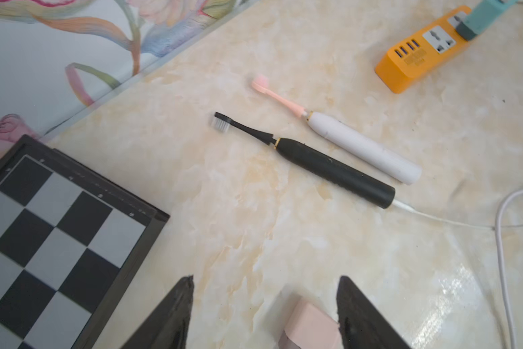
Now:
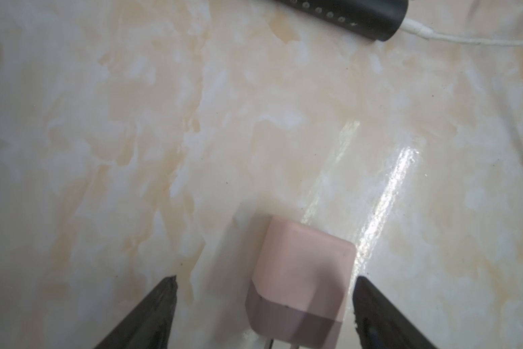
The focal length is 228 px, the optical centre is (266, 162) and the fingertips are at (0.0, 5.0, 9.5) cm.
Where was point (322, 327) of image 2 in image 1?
out of view
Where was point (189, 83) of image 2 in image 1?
[271, 214]
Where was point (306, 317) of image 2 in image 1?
out of view
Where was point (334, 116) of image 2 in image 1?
[347, 246]
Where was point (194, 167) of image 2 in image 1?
[266, 257]
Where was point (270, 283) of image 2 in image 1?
[293, 332]
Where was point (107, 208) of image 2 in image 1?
[224, 268]
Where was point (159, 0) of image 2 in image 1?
[265, 171]
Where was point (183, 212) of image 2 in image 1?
[257, 280]
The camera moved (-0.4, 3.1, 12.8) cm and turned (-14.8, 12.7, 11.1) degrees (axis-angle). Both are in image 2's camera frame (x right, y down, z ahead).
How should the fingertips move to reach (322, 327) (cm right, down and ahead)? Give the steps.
Match in image 1: out of view, so can't triangulate
Depth ≈ 9.9 cm
Right of the camera ≈ 2.4 cm
Down from the camera ≈ 6.7 cm
Offset = (right, down, depth) - fingertips = (2.4, 6.7, 9.9) - (0.0, 5.0, 9.5) = (2.4, 1.7, 0.4) cm
Between the fingers? maybe
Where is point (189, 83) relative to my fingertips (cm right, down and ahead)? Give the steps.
Match in image 1: (271, 214)
Lens distortion: small, but non-square pixels can throw off triangulation
Depth ≈ 12.2 cm
Right of the camera ≈ -4.1 cm
Down from the camera ≈ -3.9 cm
Offset = (right, down, depth) - fingertips = (-4.1, -3.9, 12.2) - (0.0, 5.0, 9.5) = (-4.1, -8.9, 2.7) cm
Between the fingers? no
